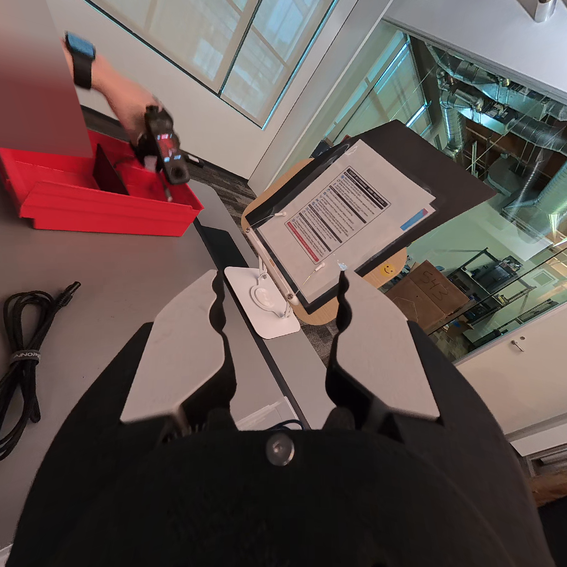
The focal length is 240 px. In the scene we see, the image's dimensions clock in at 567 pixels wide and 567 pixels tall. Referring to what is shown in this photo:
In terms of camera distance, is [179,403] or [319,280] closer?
[179,403]

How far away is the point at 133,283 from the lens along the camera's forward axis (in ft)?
1.421

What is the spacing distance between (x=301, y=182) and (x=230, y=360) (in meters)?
0.524

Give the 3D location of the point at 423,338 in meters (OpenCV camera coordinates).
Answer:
(0.048, 0.019, 0.083)

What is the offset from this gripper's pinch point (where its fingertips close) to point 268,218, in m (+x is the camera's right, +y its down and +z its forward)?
(-0.034, -0.143, 0.399)

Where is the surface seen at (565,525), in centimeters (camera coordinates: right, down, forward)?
(56.4, 48.4, 47.6)

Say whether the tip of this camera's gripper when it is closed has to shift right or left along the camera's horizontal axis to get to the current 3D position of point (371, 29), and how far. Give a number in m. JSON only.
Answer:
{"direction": "right", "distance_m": 0.943}

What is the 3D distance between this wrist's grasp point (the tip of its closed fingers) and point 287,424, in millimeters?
333

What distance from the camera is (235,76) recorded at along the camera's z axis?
2.654 m

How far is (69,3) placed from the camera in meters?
1.734

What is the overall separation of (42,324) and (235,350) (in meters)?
0.282

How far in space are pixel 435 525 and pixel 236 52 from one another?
352.2 cm

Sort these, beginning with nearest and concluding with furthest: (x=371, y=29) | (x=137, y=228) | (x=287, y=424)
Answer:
1. (x=287, y=424)
2. (x=137, y=228)
3. (x=371, y=29)

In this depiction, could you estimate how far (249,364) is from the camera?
47.0 centimetres

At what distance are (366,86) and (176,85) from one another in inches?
111.43

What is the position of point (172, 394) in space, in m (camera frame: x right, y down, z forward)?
(-0.030, 0.030, 0.065)

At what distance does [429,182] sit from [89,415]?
0.552m

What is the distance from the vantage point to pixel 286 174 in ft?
1.837

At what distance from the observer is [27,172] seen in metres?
0.449

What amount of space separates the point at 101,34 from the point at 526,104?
4142 mm

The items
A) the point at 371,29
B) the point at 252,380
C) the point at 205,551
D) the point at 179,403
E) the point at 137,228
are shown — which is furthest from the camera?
the point at 371,29

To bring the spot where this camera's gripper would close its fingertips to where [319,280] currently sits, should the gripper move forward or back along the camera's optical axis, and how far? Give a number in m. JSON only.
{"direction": "forward", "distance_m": 0.317}

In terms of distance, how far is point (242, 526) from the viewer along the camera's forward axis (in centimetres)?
4.0

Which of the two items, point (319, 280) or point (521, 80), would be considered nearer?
point (319, 280)

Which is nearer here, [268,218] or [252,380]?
[252,380]

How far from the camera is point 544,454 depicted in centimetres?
297.9

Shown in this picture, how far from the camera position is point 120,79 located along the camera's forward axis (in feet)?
1.312
